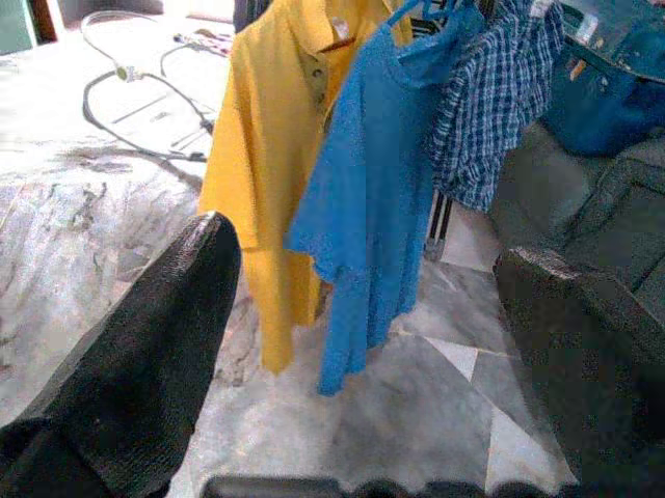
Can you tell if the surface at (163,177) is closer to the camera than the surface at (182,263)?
No.

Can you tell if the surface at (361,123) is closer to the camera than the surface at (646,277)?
Yes.

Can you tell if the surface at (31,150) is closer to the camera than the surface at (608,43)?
No.

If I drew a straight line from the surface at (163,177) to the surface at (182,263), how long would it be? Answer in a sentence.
The distance from the surface at (163,177) to the surface at (182,263) is 141.9 centimeters.

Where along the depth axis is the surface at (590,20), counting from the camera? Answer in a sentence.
The distance between the camera and the surface at (590,20) comes out to 92.6 centimeters.

